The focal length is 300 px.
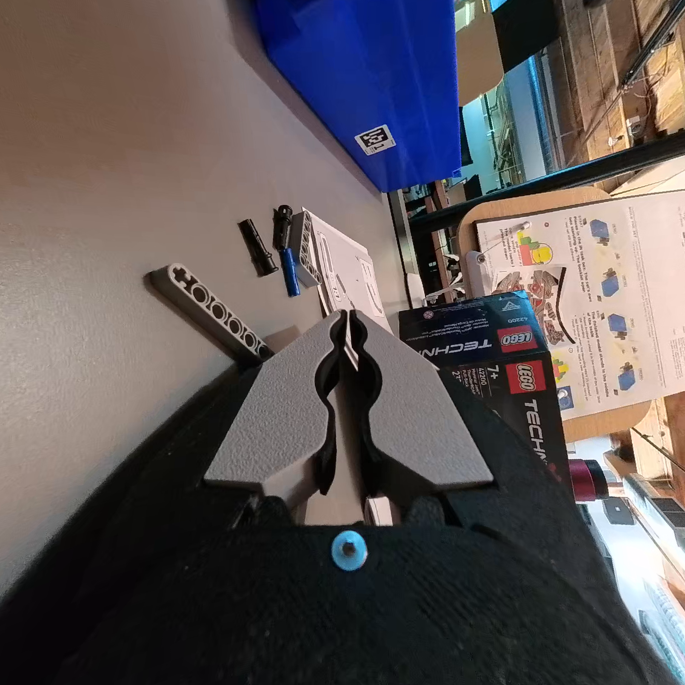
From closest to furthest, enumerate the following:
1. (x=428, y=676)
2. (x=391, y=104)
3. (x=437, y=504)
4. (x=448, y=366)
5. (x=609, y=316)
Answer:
(x=428, y=676) < (x=437, y=504) < (x=391, y=104) < (x=448, y=366) < (x=609, y=316)

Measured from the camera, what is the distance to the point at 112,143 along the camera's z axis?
0.086 meters

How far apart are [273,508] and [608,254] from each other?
538mm

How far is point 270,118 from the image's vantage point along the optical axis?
0.170 meters

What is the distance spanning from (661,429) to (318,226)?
269.88 inches

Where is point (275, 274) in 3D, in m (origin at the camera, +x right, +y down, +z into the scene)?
(-0.032, -0.033, 0.147)

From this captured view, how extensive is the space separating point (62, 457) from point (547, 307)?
0.475m

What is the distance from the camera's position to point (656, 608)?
4.744 m

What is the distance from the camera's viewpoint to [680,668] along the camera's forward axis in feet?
14.205

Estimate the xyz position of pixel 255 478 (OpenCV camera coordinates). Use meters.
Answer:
(-0.018, 0.029, 0.065)

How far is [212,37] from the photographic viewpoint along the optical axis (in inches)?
5.32

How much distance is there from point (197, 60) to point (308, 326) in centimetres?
12.1

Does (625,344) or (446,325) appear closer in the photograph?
(446,325)

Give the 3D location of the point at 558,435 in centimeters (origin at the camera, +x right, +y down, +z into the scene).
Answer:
(20.4, 8.7, 28.1)

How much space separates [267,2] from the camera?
164 millimetres

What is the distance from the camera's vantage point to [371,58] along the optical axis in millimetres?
188

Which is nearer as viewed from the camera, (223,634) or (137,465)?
(223,634)

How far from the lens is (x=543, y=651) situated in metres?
0.040

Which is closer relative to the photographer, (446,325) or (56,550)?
(56,550)

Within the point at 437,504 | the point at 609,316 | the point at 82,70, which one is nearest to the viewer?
the point at 437,504

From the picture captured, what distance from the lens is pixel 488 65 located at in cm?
143.9

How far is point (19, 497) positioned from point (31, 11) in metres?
0.110

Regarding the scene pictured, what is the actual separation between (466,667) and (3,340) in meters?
0.093
